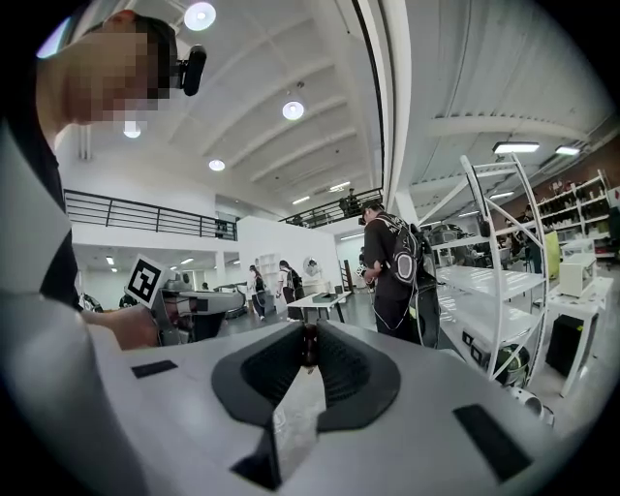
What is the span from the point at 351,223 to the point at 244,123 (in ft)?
16.76

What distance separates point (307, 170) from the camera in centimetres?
665.5

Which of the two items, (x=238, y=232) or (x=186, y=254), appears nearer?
(x=186, y=254)

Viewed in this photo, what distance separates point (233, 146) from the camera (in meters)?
4.56

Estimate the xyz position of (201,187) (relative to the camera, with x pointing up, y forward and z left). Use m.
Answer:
(2.338, 4.554, 4.193)

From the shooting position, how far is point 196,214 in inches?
166.87

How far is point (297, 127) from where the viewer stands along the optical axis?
171.60 inches

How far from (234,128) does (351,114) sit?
158.39 inches

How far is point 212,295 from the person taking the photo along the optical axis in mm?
192

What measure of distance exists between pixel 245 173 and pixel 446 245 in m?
7.61

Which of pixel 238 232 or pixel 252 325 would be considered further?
pixel 238 232

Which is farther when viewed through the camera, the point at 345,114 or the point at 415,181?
the point at 345,114

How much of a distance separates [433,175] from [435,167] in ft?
1.16

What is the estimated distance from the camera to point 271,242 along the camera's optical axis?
15.595 feet

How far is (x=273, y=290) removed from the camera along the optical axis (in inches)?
179.06

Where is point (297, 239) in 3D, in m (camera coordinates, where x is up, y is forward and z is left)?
(0.275, 4.409, 0.407)

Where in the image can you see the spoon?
(307, 346)

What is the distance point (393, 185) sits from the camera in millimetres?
2486
